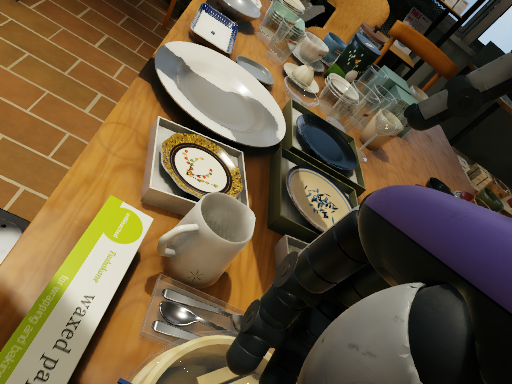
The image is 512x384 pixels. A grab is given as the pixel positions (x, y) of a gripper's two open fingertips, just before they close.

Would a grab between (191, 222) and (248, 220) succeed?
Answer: No

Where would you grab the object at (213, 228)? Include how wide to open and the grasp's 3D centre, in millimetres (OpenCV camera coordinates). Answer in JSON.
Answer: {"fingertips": [[181, 210], [241, 261]], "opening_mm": 90, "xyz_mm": [-51, 51, 461]}

